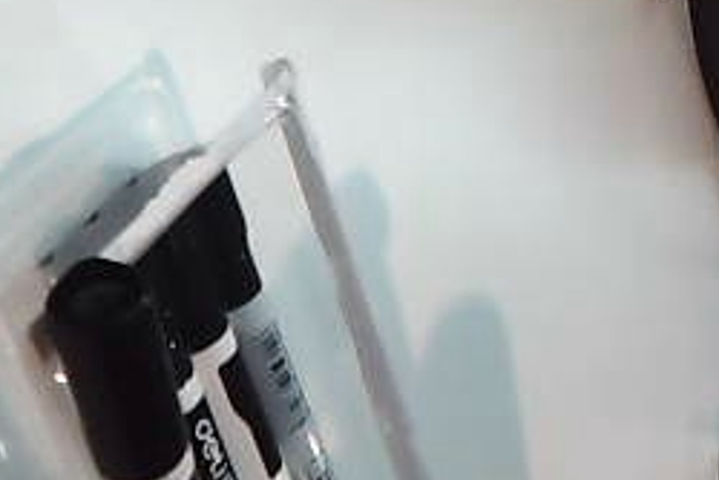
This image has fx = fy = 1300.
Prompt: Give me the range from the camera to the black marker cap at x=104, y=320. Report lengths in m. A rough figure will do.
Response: about 0.18 m

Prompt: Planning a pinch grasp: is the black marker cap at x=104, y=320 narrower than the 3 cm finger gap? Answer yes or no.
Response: yes

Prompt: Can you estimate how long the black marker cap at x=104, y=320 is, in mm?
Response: about 33 mm

